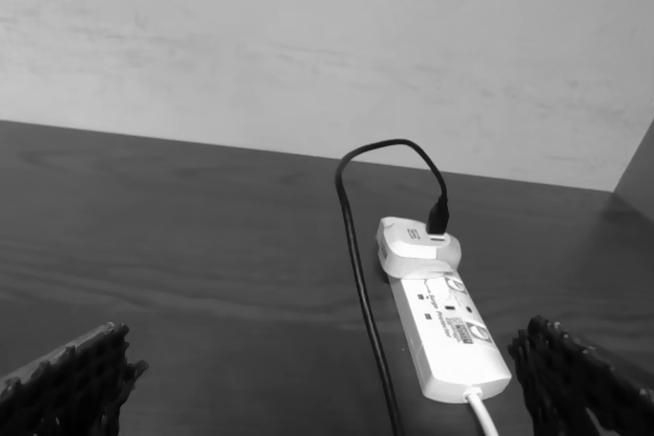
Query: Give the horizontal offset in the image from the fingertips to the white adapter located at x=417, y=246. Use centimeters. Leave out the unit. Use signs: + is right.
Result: 9
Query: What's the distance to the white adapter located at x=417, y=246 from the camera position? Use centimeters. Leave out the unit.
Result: 34
